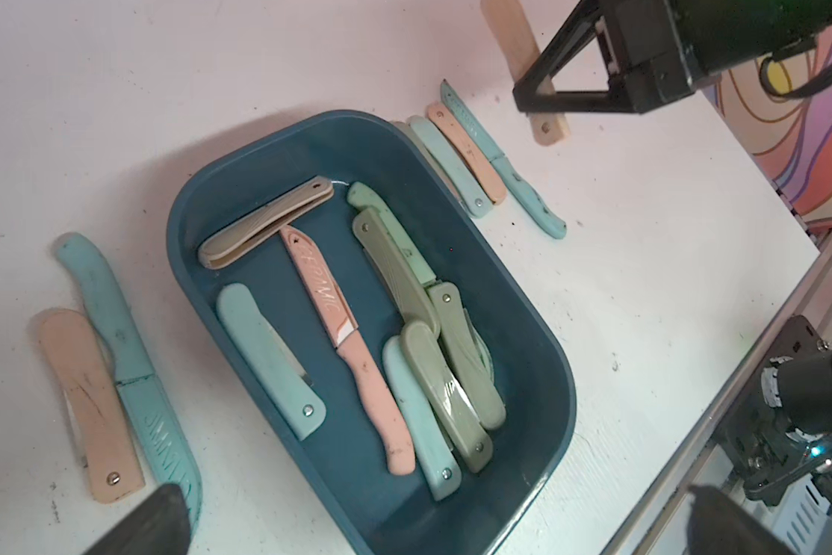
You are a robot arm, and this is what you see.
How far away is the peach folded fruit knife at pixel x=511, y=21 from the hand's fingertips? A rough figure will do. 277 mm away.
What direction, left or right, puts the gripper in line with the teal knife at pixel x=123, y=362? Easy: left.
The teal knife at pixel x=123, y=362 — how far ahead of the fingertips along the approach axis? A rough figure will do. It's 144 mm.
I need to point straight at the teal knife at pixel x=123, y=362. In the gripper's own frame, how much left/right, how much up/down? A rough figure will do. Move the gripper 162 mm to the left and 90 mm down.
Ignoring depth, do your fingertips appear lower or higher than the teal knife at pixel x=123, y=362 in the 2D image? In the 2D image, the fingertips appear lower than the teal knife at pixel x=123, y=362.
